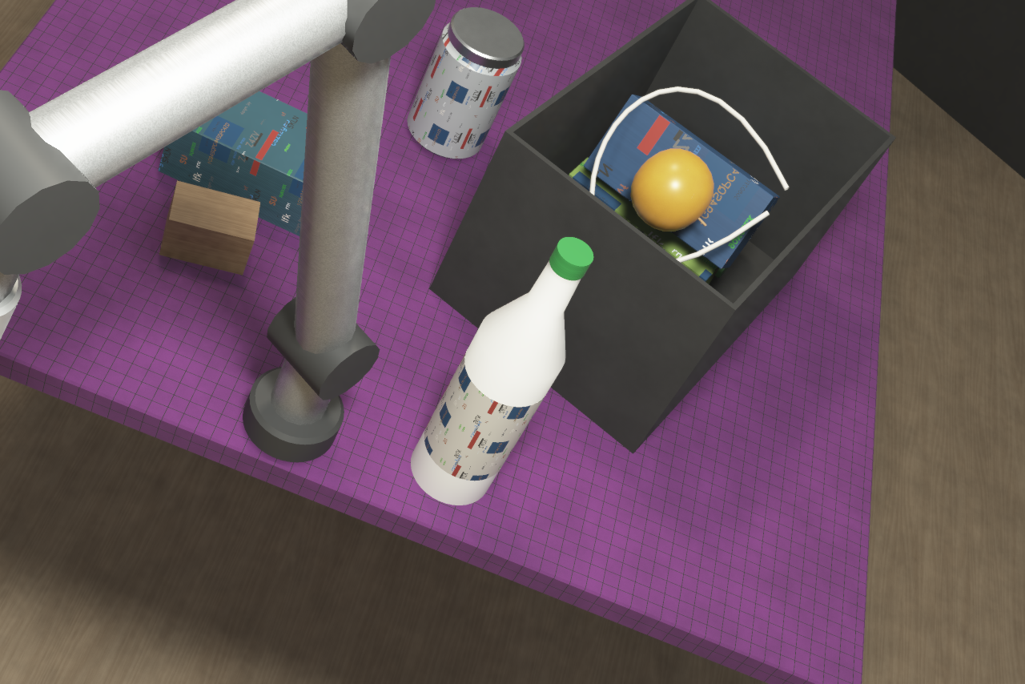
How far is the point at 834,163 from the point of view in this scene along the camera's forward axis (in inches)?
64.42

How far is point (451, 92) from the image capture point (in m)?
1.587

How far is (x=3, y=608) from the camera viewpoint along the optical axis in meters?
2.068

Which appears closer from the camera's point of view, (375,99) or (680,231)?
(375,99)

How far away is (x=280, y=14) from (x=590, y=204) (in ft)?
1.805

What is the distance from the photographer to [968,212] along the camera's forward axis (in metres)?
3.486

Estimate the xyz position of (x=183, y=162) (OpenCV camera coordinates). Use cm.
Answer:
(-31.7, -17.3, 147.7)

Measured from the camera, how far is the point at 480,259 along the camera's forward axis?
1464 mm

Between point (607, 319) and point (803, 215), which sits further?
point (803, 215)

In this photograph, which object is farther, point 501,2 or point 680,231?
point 501,2

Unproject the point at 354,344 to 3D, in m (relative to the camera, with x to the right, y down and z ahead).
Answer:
(-0.128, 0.002, 1.242)

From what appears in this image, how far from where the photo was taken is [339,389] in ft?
4.188

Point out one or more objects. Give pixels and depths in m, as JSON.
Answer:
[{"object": "jar", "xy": [466, 82], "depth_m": 1.573}]

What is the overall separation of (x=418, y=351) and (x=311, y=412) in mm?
186

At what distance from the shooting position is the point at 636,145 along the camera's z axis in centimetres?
153.0

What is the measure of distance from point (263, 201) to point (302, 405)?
0.275m

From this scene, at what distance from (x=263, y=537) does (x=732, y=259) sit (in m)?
1.026

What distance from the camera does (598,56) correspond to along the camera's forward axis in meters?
1.875
